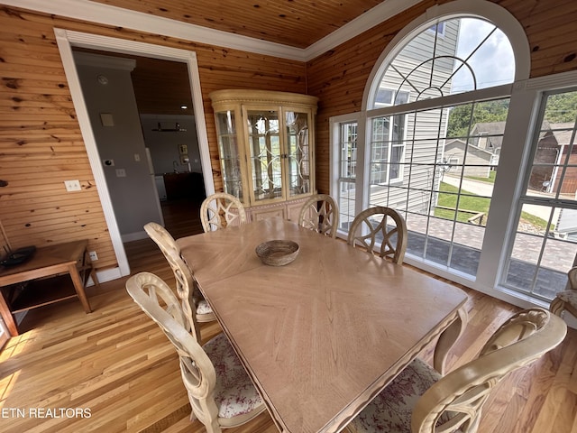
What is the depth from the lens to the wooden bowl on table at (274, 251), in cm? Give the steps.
Opposite edges: (255, 251), (299, 251)
True span across the line of sight: about 28.5 cm
Apparent span = 299 - 255 = 44 px
Focal length: about 230 px
Depth = focal length * true span / apparent span = 230 * 28.5 / 44 = 149.0 cm
